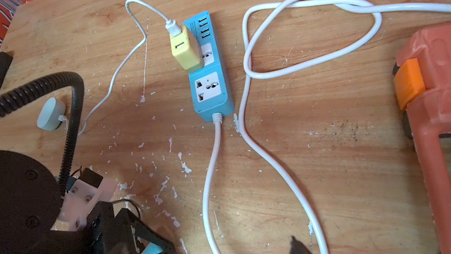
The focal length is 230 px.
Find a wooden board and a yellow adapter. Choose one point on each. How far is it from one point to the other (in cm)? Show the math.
Wooden board: at (324, 115), depth ≈ 26.8 cm
Yellow adapter: at (184, 42), depth ≈ 28.6 cm
Offset in the image plane ≈ 18.7 cm
Depth offset = 28.6 - 26.8 = 1.8 cm
Distance = √(offset in the image plane² + depth offset²) = √(18.7² + 1.8²) = 18.8 cm
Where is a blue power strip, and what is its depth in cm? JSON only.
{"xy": [209, 79], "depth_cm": 30.9}
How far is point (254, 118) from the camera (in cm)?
30.0
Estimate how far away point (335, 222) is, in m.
0.23
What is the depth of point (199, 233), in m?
0.28
